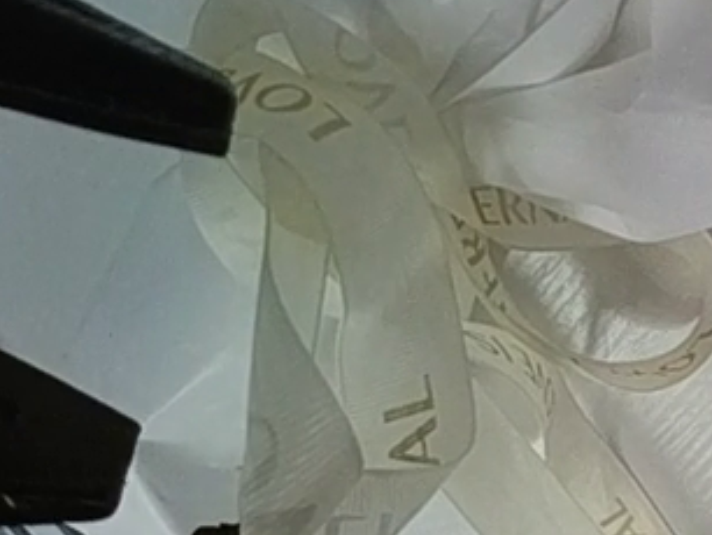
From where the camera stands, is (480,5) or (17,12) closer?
(17,12)

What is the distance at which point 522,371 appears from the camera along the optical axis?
0.744 ft

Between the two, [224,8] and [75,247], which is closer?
[224,8]

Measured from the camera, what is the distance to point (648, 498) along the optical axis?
222 millimetres

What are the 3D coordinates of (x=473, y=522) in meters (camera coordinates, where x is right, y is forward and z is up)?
(0.038, 0.242, -0.080)

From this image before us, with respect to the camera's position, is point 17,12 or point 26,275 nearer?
point 17,12

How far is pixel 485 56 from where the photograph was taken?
0.215 metres

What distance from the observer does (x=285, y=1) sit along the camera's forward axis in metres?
0.233

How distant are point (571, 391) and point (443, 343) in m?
0.087

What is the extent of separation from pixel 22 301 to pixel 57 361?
0.094ft

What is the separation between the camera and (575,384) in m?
0.223

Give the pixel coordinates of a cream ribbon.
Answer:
(380, 294)

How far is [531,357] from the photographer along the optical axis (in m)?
0.225

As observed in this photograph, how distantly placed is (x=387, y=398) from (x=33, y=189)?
0.200m

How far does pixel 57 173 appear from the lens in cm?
28.4

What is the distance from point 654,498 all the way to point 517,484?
0.042 m

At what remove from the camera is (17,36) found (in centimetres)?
6.3

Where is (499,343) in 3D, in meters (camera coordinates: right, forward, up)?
(0.040, 0.225, -0.022)
